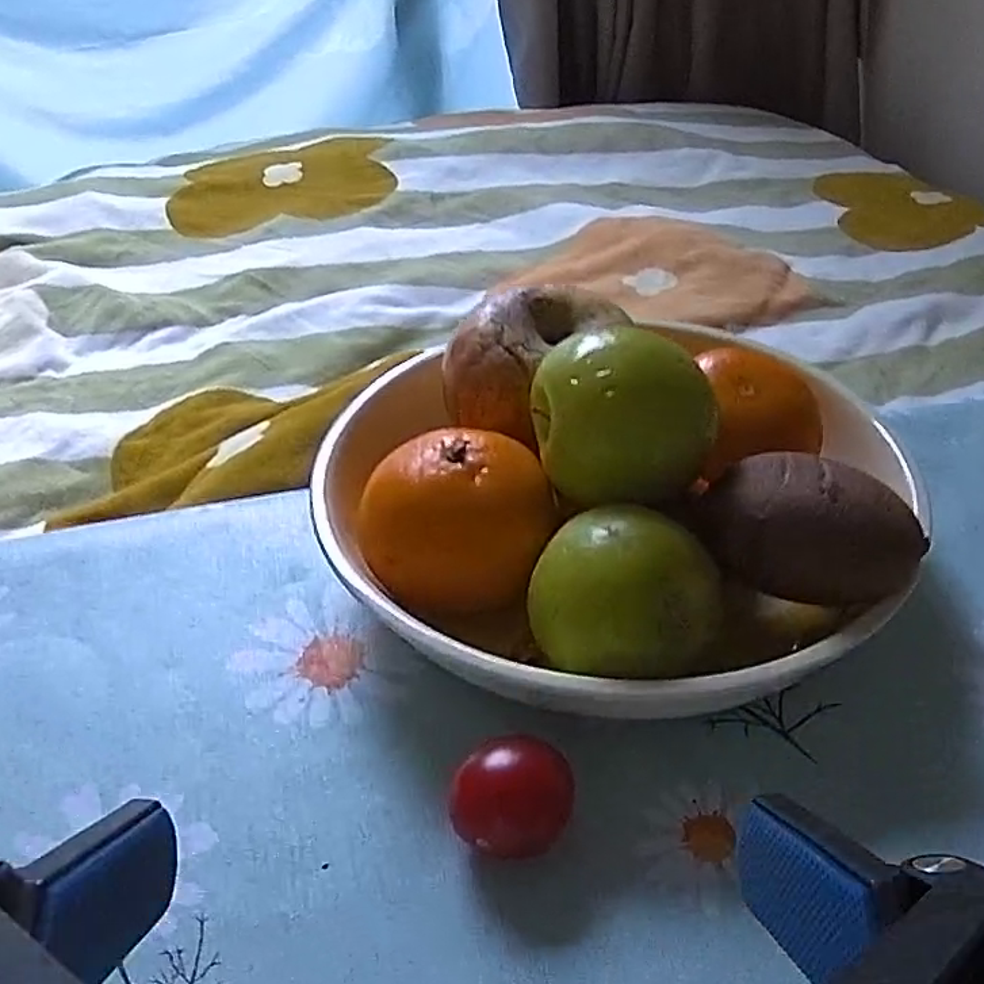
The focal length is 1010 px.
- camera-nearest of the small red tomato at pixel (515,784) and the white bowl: small red tomato
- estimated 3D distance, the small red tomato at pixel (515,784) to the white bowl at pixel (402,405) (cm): 16.7
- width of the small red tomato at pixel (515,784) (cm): 3.2
